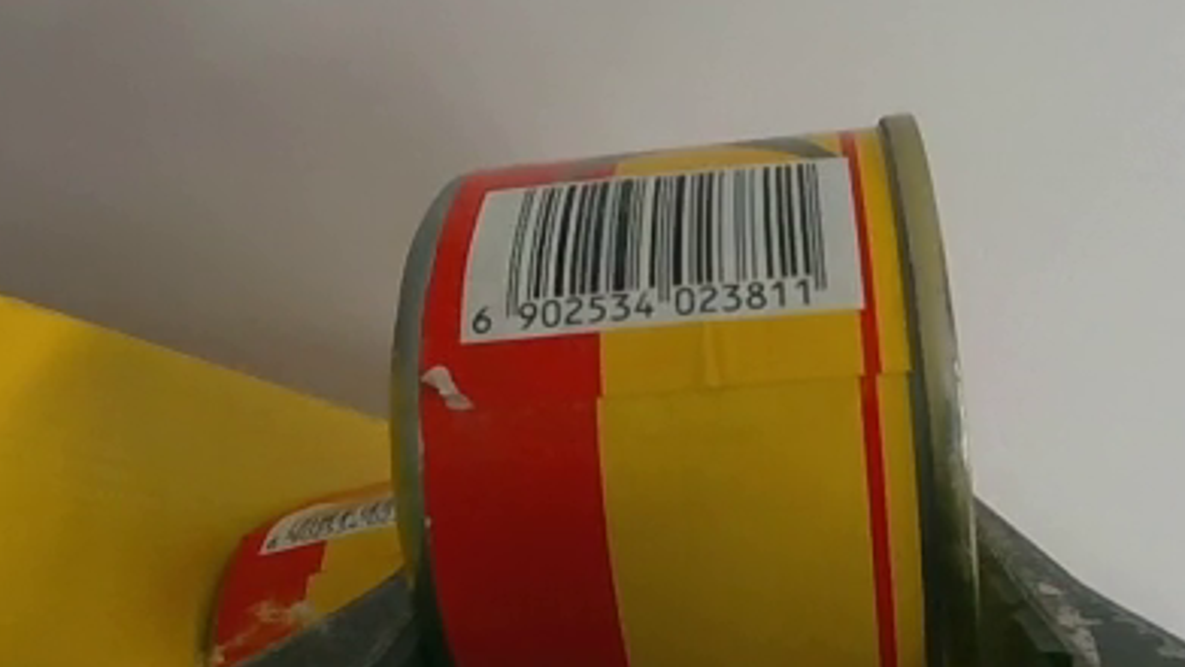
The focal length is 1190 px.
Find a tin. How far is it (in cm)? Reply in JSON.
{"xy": [677, 429], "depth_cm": 10.1}
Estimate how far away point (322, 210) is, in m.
0.349
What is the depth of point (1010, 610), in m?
0.105
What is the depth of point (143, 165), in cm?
34.2
